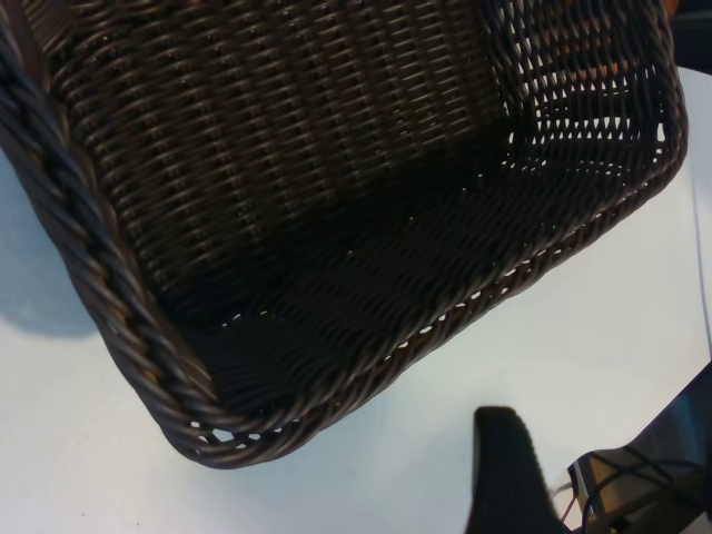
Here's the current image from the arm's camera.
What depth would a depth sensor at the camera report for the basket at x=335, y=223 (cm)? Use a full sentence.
The distance from the camera to the basket at x=335, y=223 is 27.5 cm.
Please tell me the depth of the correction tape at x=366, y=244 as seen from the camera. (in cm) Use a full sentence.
This photo doesn't show any correction tape.
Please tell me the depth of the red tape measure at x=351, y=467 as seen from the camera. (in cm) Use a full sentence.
I don't see the red tape measure anywhere in the frame.
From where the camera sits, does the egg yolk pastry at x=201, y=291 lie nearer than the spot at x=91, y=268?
The camera can't see the egg yolk pastry from here.
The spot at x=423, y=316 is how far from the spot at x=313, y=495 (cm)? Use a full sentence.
The straight-line distance between the spot at x=313, y=495 and the spot at x=423, y=316 is 13.8 cm.
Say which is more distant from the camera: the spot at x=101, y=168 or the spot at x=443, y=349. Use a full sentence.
Of the spot at x=101, y=168 and the spot at x=443, y=349, the one with the larger depth is the spot at x=443, y=349.
